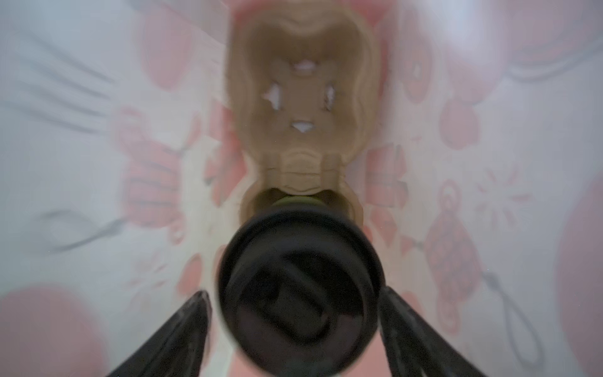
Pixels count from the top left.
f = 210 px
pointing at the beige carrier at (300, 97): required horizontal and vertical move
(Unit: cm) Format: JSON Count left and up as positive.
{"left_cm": -0.8, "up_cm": 6.6}
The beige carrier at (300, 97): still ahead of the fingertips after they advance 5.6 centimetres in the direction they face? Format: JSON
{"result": true}
